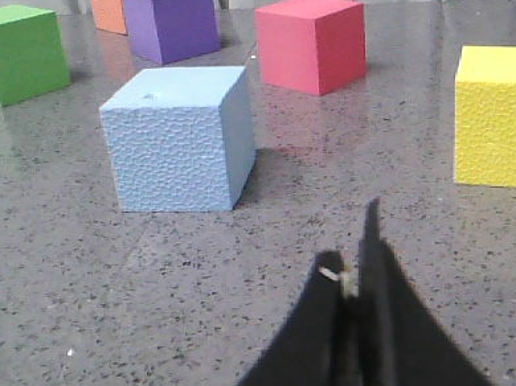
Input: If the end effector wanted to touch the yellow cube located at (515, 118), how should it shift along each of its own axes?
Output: 3.2 inches to the right / 1.7 inches down / 8.3 inches forward
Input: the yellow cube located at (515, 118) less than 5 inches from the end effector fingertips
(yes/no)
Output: no
